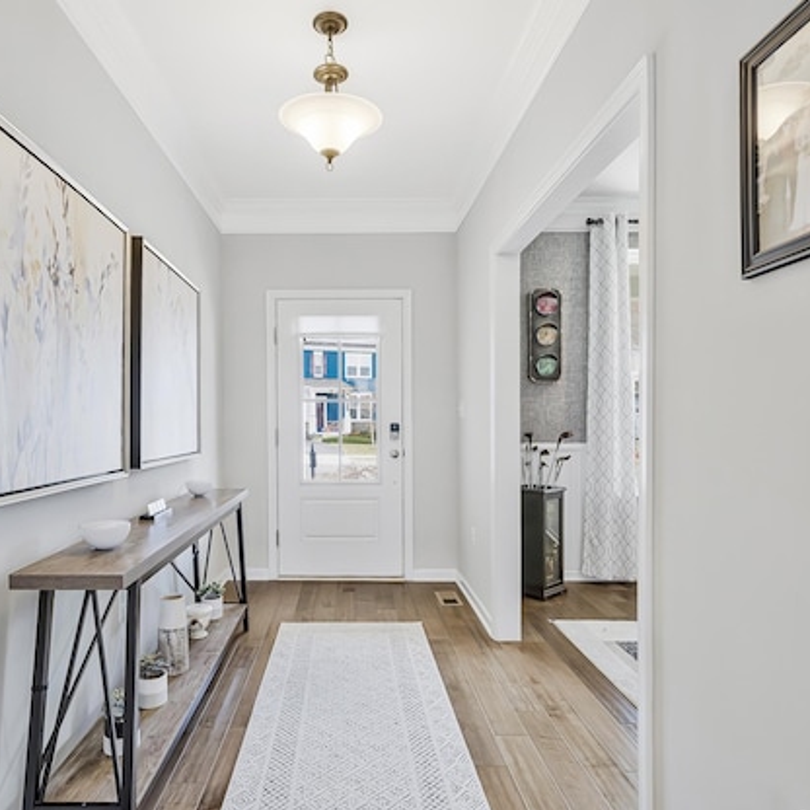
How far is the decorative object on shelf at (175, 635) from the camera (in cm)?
261.9
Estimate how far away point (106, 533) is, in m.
1.894
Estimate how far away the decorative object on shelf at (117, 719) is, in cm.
197.0
